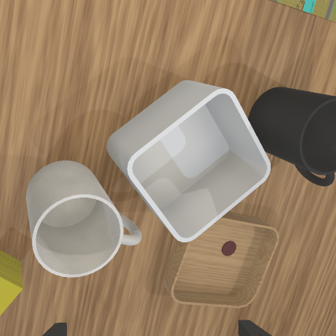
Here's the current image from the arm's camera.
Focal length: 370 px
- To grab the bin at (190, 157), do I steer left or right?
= right
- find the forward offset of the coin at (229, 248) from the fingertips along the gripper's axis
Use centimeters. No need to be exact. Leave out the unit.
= 37
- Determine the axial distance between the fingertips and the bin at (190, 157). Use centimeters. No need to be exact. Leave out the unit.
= 32
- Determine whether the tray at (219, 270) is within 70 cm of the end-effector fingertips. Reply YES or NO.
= YES
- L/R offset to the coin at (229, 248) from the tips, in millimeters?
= 133 right
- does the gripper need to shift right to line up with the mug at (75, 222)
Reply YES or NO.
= NO
